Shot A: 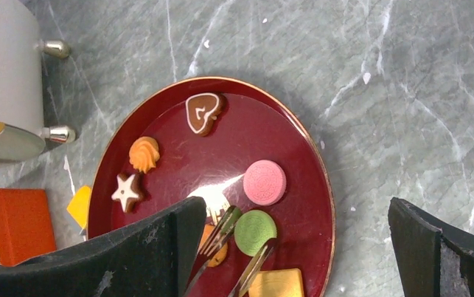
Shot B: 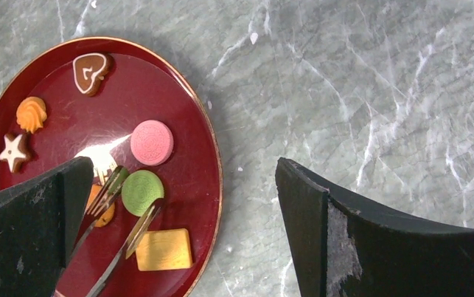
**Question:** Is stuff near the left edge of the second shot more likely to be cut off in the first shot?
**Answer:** no

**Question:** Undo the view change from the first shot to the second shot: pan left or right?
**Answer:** left

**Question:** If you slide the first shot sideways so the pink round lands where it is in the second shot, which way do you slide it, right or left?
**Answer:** left

